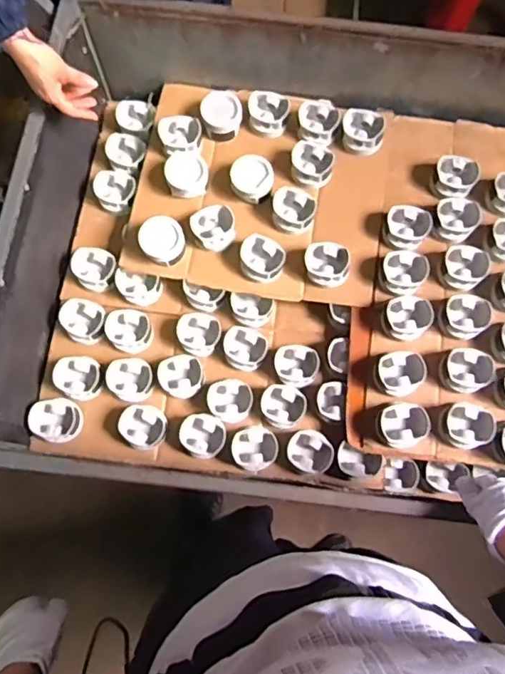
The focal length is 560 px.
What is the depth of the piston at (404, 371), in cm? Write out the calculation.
Endpoints: (374, 374), (426, 374)
Physical size: about 8.7 cm
Size in pixels = 426 - 374 = 52 px
Depth = focal length * physical size / size in pixels = 560 * 8.7 / 52 = 93.7 cm
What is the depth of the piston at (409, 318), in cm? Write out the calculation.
Endpoints: (384, 315), (435, 315)
Physical size: about 8.6 cm
Size in pixels = 435 - 384 = 51 px
Depth = focal length * physical size / size in pixels = 560 * 8.6 / 51 = 94.4 cm
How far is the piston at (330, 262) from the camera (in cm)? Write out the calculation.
Endpoints: (304, 264), (350, 264)
Physical size: about 8.2 cm
Size in pixels = 350 - 304 = 46 px
Depth = focal length * physical size / size in pixels = 560 * 8.2 / 46 = 99.8 cm
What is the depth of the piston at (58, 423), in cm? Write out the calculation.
Endpoints: (26, 421), (84, 421)
Physical size: about 10.0 cm
Size in pixels = 84 - 26 = 58 px
Depth = focal length * physical size / size in pixels = 560 * 10.0 / 58 = 96.6 cm
